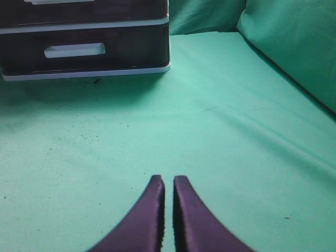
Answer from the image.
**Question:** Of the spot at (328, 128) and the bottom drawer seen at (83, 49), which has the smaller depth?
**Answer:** the spot at (328, 128)

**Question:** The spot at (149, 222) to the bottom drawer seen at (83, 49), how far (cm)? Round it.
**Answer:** 43 cm

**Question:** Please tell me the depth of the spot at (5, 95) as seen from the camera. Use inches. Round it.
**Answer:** 19 in

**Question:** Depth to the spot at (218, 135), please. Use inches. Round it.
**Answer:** 14 in

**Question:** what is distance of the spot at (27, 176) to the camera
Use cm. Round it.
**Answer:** 32 cm

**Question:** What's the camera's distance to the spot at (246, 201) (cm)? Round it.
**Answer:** 27 cm

